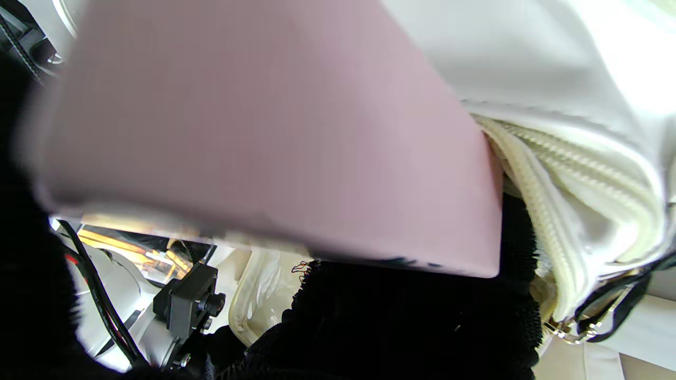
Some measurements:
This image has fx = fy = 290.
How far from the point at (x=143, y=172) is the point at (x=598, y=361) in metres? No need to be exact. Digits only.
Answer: 0.47
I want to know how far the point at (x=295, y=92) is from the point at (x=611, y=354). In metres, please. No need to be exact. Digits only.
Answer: 0.46
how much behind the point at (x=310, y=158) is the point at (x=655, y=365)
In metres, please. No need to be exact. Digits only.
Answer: 0.24
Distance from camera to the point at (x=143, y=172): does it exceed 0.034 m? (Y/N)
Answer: Y
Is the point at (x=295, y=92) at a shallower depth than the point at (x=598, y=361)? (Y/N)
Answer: Y
